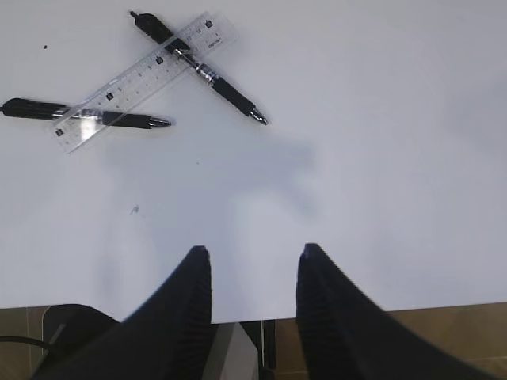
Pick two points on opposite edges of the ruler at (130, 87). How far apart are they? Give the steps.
Physical size ≈ 17.0 cm
Endpoints: (56, 139), (227, 20)
Apparent size = √((227 − 56)² + (139 − 20)²) = 208 px
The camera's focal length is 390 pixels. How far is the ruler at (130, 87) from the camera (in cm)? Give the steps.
Distance = focal length × physical size ÷ apparent size = 390 × 17.0 ÷ 208 = 31.9 cm
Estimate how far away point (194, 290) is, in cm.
9.2
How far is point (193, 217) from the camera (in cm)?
31.9
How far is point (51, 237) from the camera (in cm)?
32.4
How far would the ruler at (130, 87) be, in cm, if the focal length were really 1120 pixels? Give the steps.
Distance = focal length × physical size ÷ apparent size = 1120 × 17.0 ÷ 208 = 91.5 cm
